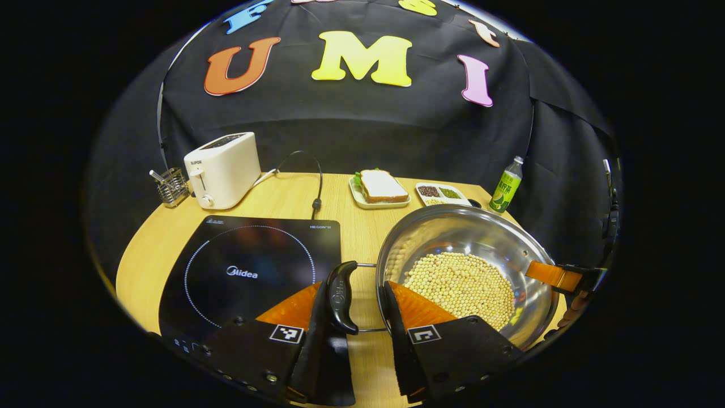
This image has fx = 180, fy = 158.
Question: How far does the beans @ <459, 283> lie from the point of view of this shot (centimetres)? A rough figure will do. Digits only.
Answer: 21

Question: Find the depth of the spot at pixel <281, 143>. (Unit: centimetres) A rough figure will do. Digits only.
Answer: 59

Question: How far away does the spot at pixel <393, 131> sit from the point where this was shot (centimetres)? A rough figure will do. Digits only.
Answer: 61

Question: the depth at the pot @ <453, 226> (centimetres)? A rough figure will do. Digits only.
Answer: 25

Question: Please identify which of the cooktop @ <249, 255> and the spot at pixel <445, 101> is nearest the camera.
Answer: cooktop @ <249, 255>

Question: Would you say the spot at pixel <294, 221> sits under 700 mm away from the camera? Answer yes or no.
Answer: Yes.

